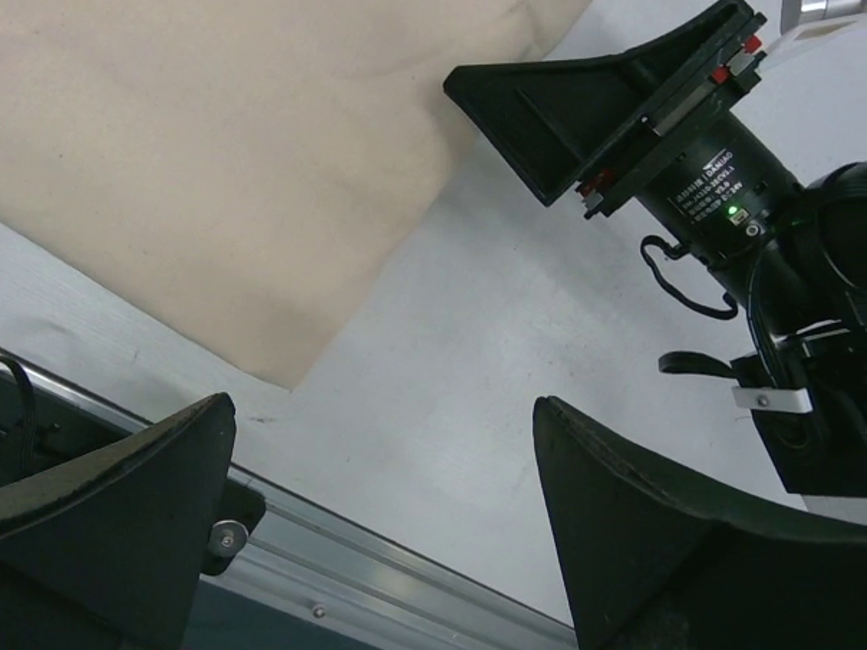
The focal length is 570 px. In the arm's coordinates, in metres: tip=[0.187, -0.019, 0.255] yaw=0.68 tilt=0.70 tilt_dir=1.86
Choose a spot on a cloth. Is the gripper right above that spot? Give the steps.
Cloth: at (227, 154)
Where the gripper would land: (303, 296)
Offset right in the image ≈ -0.036 m
Offset up in the image ≈ 0.074 m
Image right, in the arm's axes = (cos(yaw), sin(yaw)) = (cos(0.68), sin(0.68)) = (0.778, 0.629)
Image up, in the arm's axes = (-sin(yaw), cos(yaw)) = (-0.629, 0.778)
Move = offset right · image right + offset up · image up = -0.036 · (0.778, 0.629) + 0.074 · (-0.629, 0.778) = (-0.075, 0.035) m
New position = tip + move = (0.187, -0.019) + (-0.075, 0.035) = (0.112, 0.016) m
Distance to move = √((-0.075)² + 0.035²) = 0.083 m
Lined up (within 0.02 m)? 0.083 ≥ 0.02, so no
